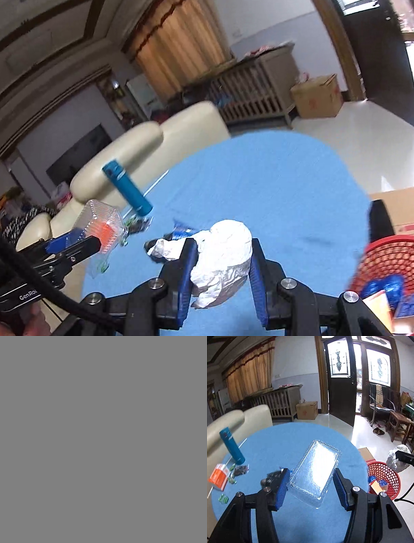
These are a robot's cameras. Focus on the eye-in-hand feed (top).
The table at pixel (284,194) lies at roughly 43.5 cm from the camera.
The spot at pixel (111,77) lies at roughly 400.8 cm from the camera.
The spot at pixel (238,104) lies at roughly 243.2 cm from the camera.
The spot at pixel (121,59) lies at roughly 403.6 cm from the camera.
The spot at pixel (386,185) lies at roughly 90.7 cm from the camera.
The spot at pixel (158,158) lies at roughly 99.9 cm from the camera.
